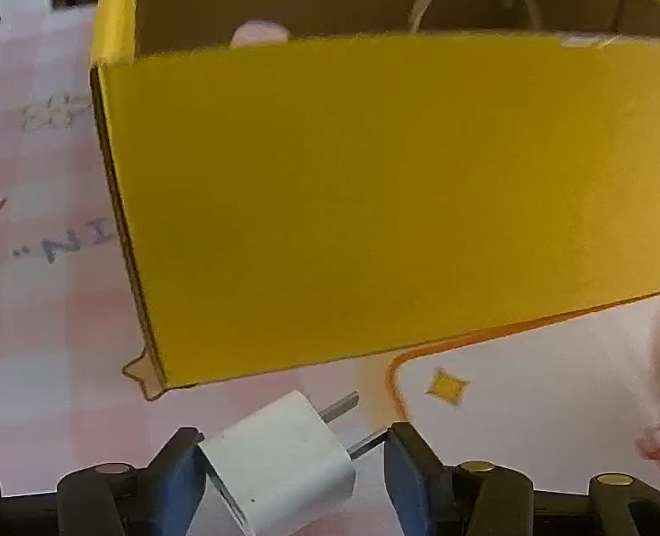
Prompt: How far does the spot at (x=657, y=126) sit from the spot at (x=500, y=123) (cm)?
Response: 5.8 centimeters.

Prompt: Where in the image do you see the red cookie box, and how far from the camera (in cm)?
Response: I can't find the red cookie box in this picture.

Prompt: I'd like the distance from the camera to the spot at (x=121, y=364). Measure in cm.
Response: 20.9 centimeters.

Prompt: I wonder if the open yellow box at (x=433, y=185) is further away from the camera than the spot at (x=60, y=5). Answer yes or no.
Response: No.

